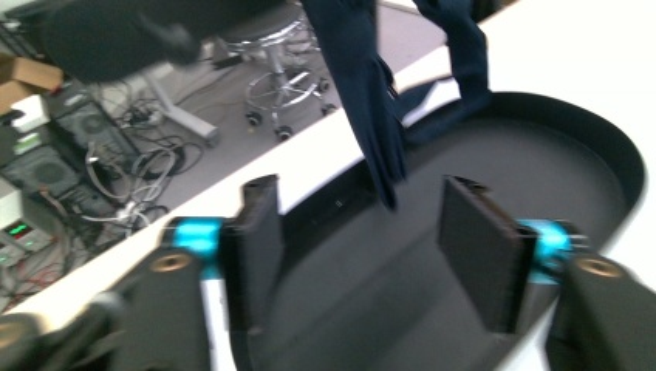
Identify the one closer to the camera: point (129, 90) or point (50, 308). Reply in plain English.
Measured from the camera, the closer of point (129, 90) and point (50, 308) is point (50, 308).
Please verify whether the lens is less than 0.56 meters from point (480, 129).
yes
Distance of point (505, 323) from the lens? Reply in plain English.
Looking through the camera, point (505, 323) is about 0.081 meters away.
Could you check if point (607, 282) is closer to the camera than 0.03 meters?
no
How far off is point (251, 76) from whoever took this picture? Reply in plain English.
The range from the camera to point (251, 76) is 1.792 meters.
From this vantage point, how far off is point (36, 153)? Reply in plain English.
From where the picture was taken, point (36, 153) is about 1.060 meters away.
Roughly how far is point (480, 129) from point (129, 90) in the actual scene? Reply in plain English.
The direct distance between point (480, 129) and point (129, 90) works out to 2.118 meters.
